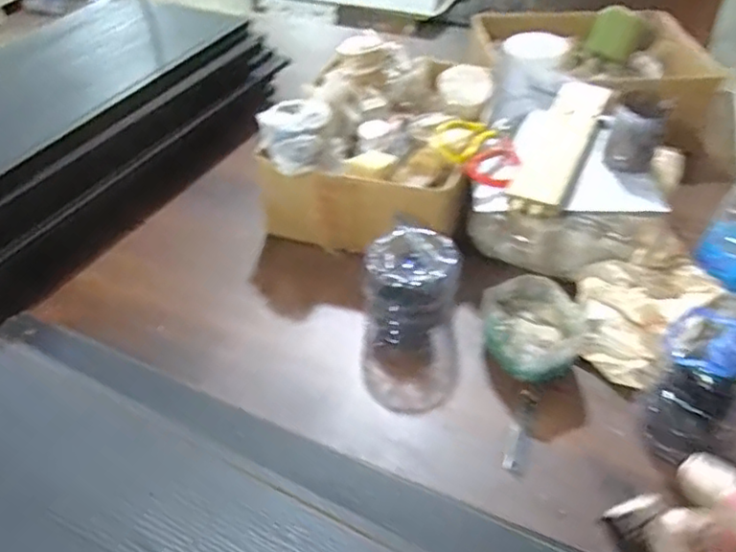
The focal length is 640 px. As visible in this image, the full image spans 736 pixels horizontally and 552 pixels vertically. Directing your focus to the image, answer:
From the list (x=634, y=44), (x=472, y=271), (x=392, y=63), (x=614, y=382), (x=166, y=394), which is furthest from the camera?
(x=634, y=44)

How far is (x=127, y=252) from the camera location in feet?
2.71

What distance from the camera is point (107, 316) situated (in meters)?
0.74

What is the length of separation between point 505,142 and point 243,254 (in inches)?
14.09

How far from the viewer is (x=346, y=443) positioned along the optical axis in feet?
2.01

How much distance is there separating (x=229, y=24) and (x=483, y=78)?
403mm

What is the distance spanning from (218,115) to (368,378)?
0.49 meters

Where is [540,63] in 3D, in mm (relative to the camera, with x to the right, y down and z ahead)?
(227, -279, 838)

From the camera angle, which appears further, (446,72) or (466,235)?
(446,72)

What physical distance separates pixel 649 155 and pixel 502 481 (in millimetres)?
422

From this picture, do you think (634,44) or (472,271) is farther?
(634,44)

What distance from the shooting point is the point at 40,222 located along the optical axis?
2.446 ft

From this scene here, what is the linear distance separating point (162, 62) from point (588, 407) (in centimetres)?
71.3

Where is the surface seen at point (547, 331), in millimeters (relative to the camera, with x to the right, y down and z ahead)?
(188, 58, 668)

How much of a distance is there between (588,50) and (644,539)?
909 mm

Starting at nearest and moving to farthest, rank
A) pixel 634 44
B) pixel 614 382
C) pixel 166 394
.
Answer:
1. pixel 166 394
2. pixel 614 382
3. pixel 634 44

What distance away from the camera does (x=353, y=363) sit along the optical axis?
0.68 metres

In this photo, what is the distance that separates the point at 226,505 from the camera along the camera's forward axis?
0.52 m

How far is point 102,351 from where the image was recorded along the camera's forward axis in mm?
627

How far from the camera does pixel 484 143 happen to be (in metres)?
0.79

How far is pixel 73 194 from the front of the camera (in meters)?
0.77

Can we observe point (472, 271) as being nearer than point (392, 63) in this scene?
Yes

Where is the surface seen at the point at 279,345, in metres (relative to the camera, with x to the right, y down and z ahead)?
(-0.099, 0.078, 0.713)
